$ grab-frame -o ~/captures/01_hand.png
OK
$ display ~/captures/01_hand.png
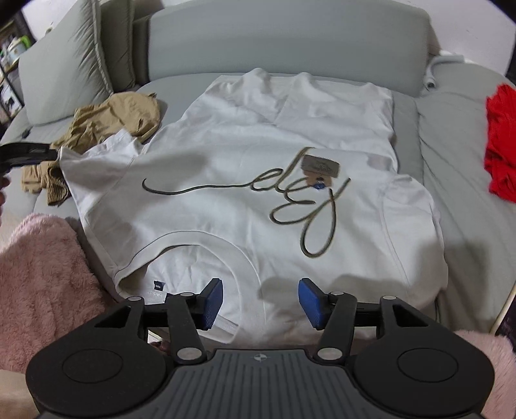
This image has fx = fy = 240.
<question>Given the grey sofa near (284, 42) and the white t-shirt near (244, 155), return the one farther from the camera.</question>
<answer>The grey sofa</answer>
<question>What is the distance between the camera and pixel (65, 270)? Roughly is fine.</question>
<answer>0.22 m</answer>
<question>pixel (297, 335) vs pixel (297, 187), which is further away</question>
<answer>Pixel (297, 187)</answer>
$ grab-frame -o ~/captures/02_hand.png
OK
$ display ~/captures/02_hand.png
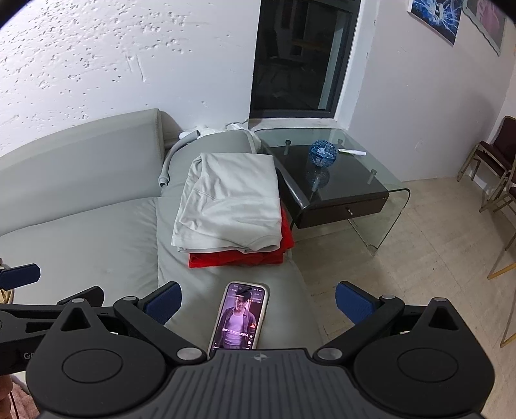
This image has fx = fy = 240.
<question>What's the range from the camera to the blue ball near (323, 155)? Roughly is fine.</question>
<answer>0.71 m</answer>
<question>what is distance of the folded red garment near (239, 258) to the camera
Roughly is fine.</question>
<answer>0.47 m</answer>
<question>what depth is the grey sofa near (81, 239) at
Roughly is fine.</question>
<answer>0.55 m</answer>
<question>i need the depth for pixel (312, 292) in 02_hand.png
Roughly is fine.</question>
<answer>0.91 m</answer>
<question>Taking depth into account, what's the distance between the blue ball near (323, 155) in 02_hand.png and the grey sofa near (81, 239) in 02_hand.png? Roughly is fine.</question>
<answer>0.79 m</answer>
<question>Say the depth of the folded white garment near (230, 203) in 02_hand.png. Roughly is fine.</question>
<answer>0.50 m</answer>
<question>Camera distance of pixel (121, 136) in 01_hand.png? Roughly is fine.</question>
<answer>0.37 m</answer>
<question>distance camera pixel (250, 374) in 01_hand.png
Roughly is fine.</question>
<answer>0.05 m</answer>
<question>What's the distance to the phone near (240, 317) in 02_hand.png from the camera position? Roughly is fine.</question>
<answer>0.40 m</answer>
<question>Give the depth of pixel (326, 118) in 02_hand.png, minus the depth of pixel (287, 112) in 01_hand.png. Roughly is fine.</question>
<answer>0.71 m</answer>
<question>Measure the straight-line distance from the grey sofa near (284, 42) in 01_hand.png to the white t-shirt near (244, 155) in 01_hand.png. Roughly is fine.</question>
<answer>0.41 m</answer>
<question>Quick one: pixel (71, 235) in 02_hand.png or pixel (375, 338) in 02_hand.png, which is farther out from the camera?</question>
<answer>Pixel (71, 235) in 02_hand.png</answer>
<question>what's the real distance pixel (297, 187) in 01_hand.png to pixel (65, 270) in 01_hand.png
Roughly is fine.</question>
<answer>0.31 m</answer>
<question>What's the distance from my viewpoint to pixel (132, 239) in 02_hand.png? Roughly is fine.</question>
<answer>0.57 m</answer>
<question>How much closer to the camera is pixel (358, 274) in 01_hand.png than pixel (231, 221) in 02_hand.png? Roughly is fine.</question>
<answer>0.28 m</answer>
